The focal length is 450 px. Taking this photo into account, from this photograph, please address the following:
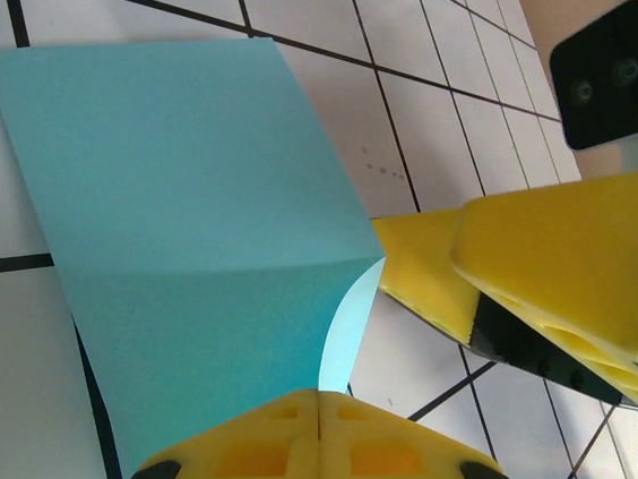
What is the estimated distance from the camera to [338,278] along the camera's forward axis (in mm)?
149

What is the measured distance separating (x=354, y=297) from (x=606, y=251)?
8.6cm

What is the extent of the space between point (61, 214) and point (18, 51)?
2.14 inches

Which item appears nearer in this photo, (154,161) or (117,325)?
(117,325)

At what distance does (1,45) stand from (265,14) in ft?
0.420

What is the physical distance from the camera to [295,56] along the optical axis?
234 millimetres

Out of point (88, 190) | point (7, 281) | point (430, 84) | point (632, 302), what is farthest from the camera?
point (430, 84)

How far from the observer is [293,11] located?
244 millimetres

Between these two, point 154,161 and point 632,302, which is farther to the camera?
point 154,161

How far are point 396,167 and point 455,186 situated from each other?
0.067 m

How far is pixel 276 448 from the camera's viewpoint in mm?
70

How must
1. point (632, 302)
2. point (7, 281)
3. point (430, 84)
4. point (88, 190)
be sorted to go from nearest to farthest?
point (632, 302)
point (7, 281)
point (88, 190)
point (430, 84)

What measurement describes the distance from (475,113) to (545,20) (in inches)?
14.07

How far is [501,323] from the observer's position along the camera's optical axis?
17.9cm

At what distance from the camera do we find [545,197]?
0.270 feet

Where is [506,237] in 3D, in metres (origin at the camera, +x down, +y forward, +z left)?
(0.000, 0.083, -0.035)

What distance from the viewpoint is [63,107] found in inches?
5.59

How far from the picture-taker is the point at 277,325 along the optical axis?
0.139 meters

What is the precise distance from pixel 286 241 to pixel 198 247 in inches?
1.15

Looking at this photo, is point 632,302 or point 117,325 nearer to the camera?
point 632,302

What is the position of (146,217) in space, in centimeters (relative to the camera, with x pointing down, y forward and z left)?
(-0.7, 14.3, 5.6)

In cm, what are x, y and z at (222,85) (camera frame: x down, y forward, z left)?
(-6.1, 17.9, 3.9)

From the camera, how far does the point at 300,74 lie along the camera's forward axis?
0.764 ft
